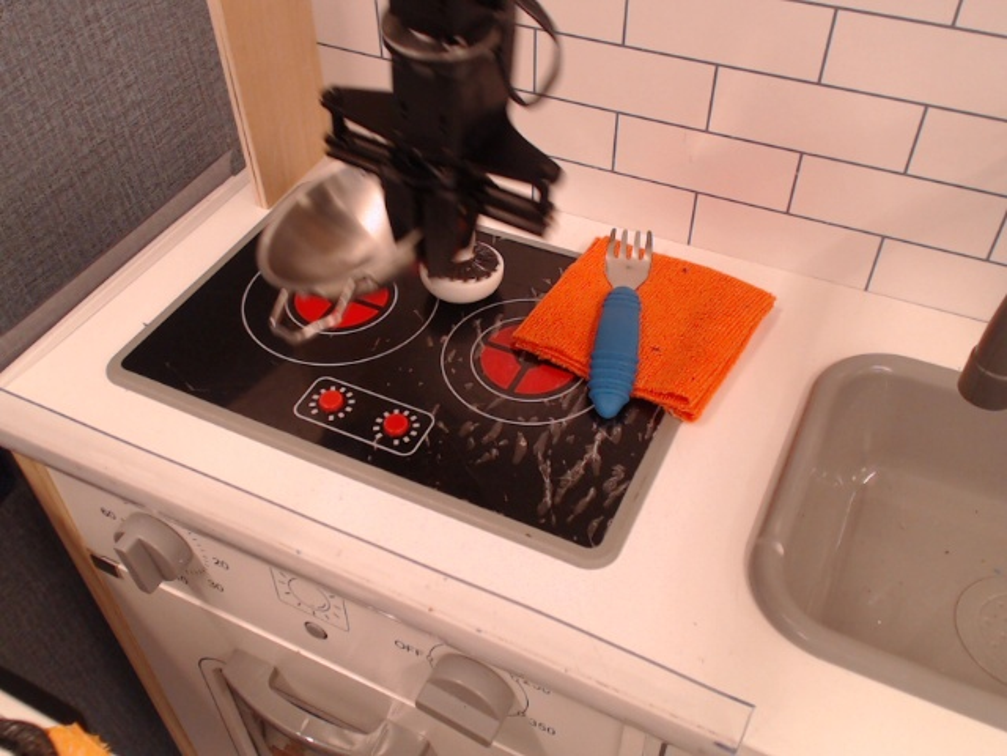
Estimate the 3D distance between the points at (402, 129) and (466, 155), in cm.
2.6
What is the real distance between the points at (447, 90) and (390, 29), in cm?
2.8
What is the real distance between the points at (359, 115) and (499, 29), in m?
0.065
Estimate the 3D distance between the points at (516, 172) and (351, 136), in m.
0.080
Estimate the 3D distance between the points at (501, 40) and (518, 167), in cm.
4.6
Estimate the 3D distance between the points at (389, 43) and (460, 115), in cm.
3.6
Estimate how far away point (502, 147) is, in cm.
36.4
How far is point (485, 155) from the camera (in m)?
0.360
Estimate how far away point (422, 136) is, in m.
0.355
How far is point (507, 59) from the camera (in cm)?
36.2
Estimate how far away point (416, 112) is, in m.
0.349
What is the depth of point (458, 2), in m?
0.311
